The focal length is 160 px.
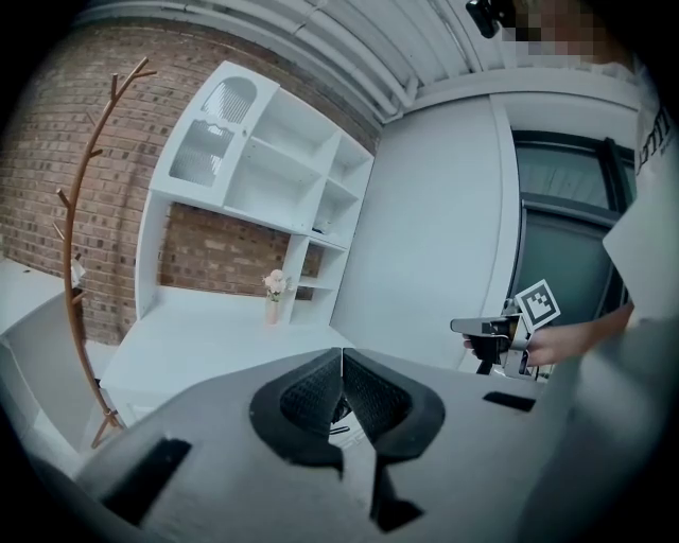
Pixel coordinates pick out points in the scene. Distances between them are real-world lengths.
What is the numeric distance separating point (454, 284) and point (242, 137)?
3.956 feet

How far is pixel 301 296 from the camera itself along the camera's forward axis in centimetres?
116.4

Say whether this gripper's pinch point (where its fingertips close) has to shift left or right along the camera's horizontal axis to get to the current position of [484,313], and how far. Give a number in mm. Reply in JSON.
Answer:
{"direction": "right", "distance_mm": 709}

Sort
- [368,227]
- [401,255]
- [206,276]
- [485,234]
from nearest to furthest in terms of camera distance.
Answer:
[485,234], [206,276], [401,255], [368,227]

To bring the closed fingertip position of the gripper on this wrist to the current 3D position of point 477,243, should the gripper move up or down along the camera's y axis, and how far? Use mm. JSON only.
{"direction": "up", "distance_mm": 205}

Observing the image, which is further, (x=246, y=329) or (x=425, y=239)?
(x=425, y=239)

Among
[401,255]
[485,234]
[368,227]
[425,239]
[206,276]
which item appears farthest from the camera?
[368,227]

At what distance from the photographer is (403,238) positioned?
1028mm

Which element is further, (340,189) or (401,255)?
(401,255)

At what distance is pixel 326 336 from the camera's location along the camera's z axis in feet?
2.786

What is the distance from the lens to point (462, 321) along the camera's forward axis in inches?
9.84

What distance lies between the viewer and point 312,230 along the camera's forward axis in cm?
78.4

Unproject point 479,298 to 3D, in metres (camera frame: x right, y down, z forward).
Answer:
(0.706, 0.136, 0.655)

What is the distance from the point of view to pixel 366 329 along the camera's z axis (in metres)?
1.132

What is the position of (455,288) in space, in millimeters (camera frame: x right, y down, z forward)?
(626, 93, 751)

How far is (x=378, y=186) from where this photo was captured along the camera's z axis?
49.76 inches

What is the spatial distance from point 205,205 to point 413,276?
1.137 m

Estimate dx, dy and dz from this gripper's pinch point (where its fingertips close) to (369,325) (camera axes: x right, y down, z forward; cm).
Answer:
(21.3, 33.3, 100.8)

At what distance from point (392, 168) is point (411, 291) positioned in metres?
1.023

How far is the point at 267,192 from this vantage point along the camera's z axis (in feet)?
2.634

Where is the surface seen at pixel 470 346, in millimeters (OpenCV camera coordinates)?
(258, 147, 247)

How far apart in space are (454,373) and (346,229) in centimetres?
96.1

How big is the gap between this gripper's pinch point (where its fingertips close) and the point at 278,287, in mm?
664

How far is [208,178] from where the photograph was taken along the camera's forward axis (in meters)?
0.574

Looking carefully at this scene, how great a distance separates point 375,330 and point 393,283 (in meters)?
0.354

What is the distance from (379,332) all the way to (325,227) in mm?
785

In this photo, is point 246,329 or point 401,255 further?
point 401,255
